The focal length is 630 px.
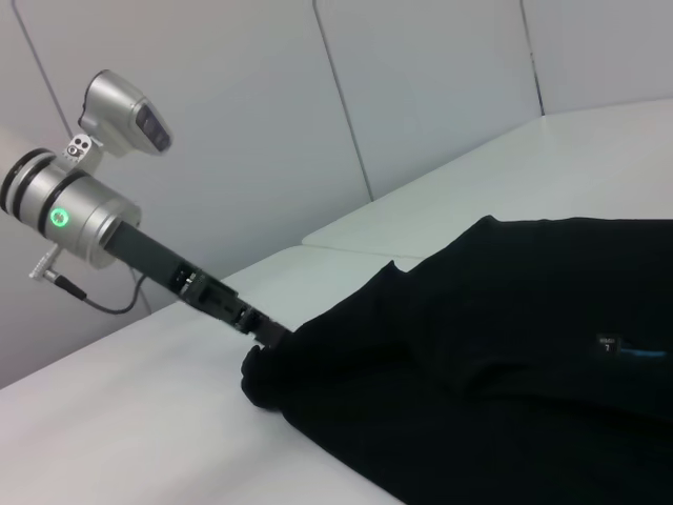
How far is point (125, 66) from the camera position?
86.4 centimetres

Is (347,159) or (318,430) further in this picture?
(347,159)

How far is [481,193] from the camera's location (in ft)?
2.878

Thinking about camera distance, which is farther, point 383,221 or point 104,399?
point 383,221

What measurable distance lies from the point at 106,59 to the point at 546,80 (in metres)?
0.747

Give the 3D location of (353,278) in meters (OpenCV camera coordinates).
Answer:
(0.012, 0.026, 0.715)

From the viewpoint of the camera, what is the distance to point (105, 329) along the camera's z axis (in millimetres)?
903

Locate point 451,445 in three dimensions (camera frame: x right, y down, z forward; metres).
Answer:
(0.065, 0.113, 0.380)

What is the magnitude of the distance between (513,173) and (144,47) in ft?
1.779

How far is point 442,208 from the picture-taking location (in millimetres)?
865

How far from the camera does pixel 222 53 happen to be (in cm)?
91.8

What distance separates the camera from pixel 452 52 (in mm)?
1090

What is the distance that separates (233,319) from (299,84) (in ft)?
1.947

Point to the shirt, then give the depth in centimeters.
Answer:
(505, 317), 51.2 centimeters

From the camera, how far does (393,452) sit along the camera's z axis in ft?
1.286

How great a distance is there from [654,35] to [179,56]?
70.6 centimetres

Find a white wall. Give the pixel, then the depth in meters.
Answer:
(421,85), 1.075 meters

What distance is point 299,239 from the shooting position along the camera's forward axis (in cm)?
101.7

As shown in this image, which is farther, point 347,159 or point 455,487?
point 347,159
